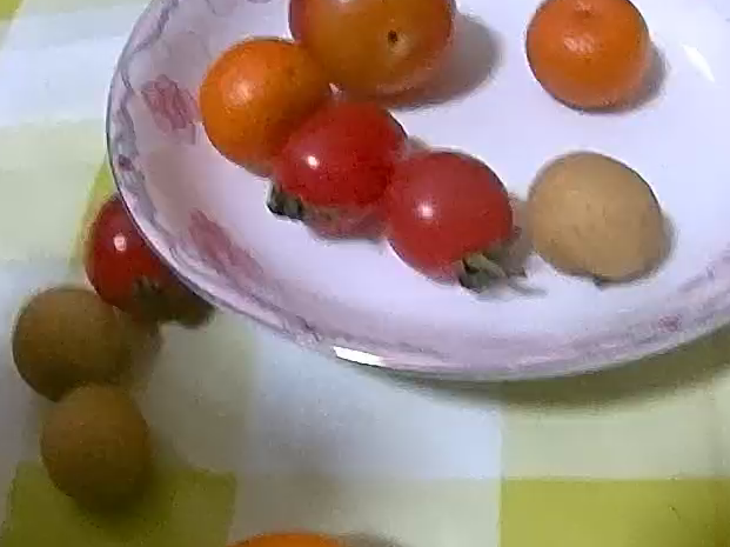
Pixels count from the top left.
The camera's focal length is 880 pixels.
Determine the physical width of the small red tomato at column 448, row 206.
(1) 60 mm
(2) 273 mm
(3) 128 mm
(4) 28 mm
(4)
